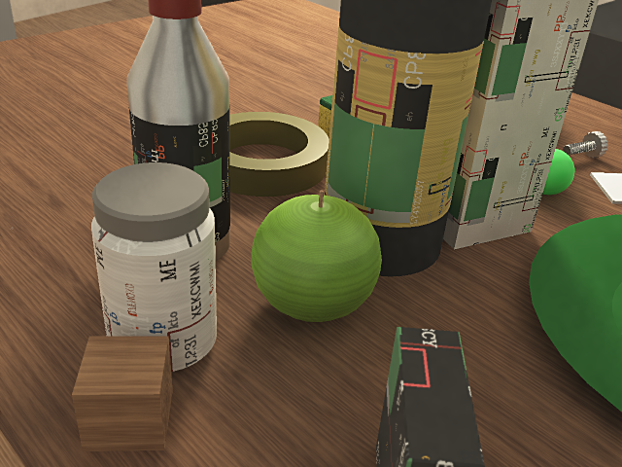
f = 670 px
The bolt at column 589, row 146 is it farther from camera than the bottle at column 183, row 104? Yep.
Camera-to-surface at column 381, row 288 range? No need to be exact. Around 45 cm.
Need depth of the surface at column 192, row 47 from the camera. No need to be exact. Around 39 cm.
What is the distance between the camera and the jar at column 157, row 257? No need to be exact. Around 32 cm.
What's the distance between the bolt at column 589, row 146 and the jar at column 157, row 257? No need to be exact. Around 45 cm.
